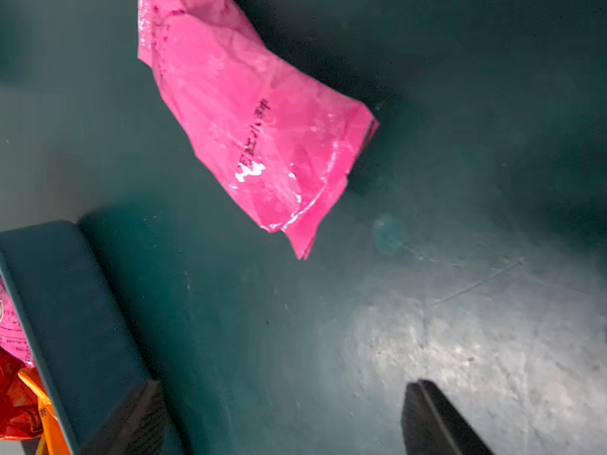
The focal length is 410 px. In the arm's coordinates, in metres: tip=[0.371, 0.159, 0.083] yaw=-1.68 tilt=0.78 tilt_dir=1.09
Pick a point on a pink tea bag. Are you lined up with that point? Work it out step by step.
Pink tea bag: pixel (279, 134)
Spot straight below the gripper: (399, 303)
Offset right in the picture ≈ -0.033 m
Offset up in the picture ≈ 0.056 m
Picture right, in the arm's axes = (cos(yaw), sin(yaw)) = (cos(-1.68), sin(-1.68)) = (-0.109, -0.994)
Picture up, in the arm's axes = (-sin(yaw), cos(yaw)) = (0.994, -0.109)
Move = offset right × picture right + offset up × picture up = -0.033 × (-0.109, -0.994) + 0.056 × (0.994, -0.109) = (0.059, 0.027) m
New position = tip + move = (0.371, 0.159) + (0.059, 0.027) = (0.430, 0.186) m
Distance to move = √(0.059² + 0.027²) = 0.065 m
Lined up (within 0.02 m)? 0.065 ≥ 0.02, so no
